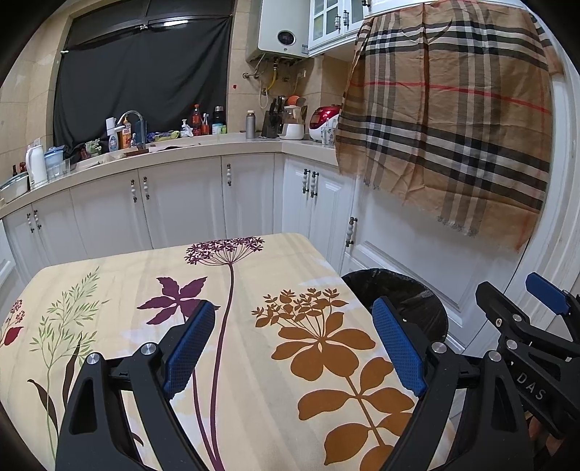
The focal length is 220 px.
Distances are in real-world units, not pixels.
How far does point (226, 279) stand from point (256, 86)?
1606 millimetres

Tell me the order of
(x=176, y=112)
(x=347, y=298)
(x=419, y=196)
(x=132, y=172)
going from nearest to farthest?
1. (x=347, y=298)
2. (x=419, y=196)
3. (x=132, y=172)
4. (x=176, y=112)

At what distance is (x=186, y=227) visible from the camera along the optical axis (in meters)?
1.110

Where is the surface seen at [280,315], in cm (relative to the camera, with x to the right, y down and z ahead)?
(-1.8, 10.0, 30.0)

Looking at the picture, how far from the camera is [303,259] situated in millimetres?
428

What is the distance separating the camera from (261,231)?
135.6 cm

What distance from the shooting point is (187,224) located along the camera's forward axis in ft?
3.629

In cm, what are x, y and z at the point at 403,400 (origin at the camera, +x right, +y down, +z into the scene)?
(12.3, 17.6, 18.0)

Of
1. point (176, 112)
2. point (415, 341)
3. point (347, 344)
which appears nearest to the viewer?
point (415, 341)

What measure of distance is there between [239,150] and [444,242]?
0.990m

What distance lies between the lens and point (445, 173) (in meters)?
0.391

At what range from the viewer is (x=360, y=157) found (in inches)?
24.79

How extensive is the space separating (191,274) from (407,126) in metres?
0.583

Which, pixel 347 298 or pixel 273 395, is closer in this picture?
pixel 273 395

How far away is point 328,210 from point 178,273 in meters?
0.690

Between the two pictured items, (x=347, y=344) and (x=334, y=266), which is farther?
(x=334, y=266)

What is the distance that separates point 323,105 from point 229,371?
1.561 meters

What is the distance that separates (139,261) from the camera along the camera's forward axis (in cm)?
38.8

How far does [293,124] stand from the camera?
4.132ft

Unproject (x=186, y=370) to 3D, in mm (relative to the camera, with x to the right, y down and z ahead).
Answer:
(-45, 53, 74)

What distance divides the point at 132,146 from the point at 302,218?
4.256 ft

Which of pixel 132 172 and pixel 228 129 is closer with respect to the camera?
pixel 132 172

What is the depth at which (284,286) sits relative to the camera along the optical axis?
1.166ft
